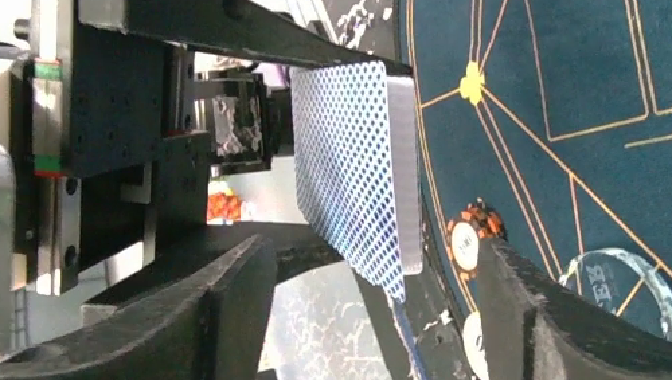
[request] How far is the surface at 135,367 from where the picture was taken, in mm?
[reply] Its depth is about 73 millimetres.
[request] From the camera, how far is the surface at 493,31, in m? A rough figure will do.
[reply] Looks like 0.31 metres.
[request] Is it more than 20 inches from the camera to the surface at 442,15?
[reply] no
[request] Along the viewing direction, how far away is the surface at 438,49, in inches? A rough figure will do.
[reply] Approximately 14 inches.
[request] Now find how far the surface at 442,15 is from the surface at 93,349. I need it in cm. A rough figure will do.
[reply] Somewhere around 32 centimetres.
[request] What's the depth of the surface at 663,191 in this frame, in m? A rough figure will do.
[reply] That's 0.22 metres.
